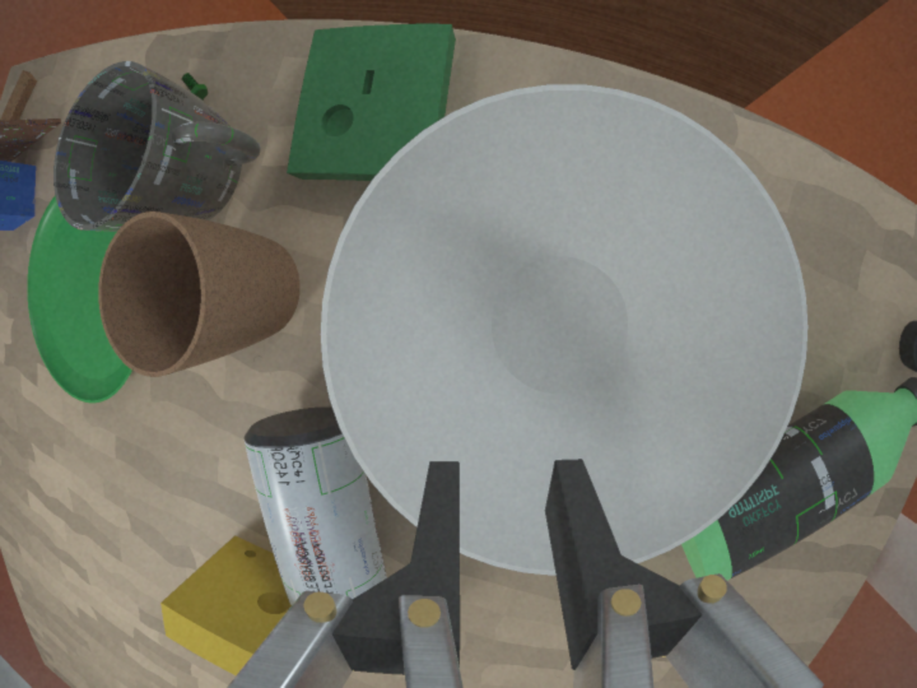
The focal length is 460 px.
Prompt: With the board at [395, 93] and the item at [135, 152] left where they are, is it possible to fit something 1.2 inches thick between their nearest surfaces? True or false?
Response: false

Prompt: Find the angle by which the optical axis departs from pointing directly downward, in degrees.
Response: 11

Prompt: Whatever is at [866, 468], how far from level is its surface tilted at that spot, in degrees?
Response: 9

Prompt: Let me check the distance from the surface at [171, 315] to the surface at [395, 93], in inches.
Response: 7.1

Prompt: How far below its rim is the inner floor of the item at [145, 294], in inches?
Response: 3.8

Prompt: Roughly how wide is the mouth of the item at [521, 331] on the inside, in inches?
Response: 8.0

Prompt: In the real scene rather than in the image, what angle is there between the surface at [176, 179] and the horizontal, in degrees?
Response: 88

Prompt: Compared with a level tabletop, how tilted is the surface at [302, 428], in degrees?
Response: 89

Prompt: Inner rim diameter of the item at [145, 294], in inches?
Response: 2.8

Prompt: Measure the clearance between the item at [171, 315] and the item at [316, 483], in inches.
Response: 1.7

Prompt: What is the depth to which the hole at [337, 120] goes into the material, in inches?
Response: 0.3

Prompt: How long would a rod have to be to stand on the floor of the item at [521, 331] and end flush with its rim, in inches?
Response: 3.2

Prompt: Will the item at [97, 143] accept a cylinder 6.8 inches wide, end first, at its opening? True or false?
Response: false

